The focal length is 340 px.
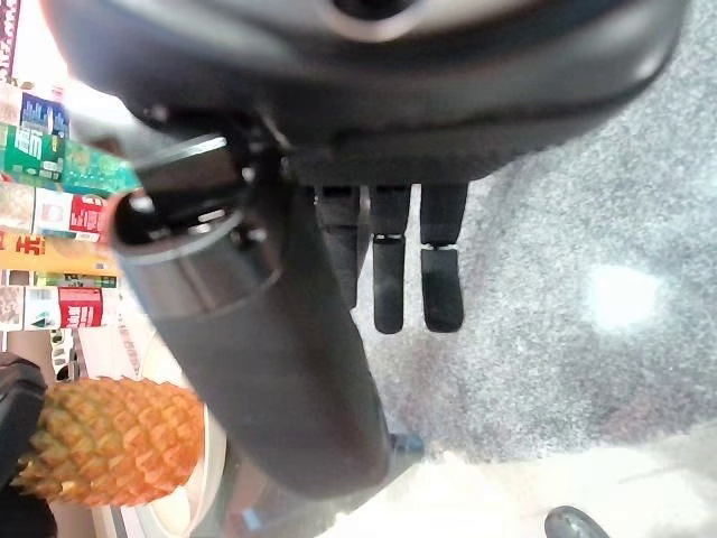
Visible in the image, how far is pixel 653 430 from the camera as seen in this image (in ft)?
1.078

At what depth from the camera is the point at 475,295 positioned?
461 millimetres

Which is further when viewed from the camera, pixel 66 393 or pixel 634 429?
pixel 634 429

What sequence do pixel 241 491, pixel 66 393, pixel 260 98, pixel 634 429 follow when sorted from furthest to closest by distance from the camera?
pixel 634 429 > pixel 241 491 > pixel 66 393 > pixel 260 98

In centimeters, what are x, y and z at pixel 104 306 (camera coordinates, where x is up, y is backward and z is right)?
(-3.5, -43.2, -32.1)

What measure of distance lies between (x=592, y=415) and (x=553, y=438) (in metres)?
0.051

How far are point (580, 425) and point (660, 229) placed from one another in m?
0.220

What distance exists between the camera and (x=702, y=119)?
0.318 meters

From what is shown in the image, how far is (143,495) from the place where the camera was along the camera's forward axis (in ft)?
0.717

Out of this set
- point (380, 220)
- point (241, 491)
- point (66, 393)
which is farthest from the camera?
point (241, 491)

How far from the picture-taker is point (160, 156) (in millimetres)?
51

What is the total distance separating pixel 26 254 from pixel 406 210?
1.413 ft

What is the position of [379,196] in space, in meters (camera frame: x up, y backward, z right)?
(0.034, -0.140, 0.009)

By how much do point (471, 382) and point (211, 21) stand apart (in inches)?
19.02

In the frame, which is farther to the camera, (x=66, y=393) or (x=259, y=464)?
(x=66, y=393)

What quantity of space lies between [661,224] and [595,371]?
163 millimetres

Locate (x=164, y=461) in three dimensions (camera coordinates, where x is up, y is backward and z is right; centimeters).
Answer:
(-11.9, -22.1, -12.6)

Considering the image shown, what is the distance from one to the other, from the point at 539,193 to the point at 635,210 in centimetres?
9.8

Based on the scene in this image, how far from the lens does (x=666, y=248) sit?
1.088 feet

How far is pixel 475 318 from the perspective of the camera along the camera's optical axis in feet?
1.501

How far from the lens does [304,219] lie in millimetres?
60

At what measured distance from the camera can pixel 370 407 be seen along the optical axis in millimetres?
85

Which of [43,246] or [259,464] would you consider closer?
[259,464]
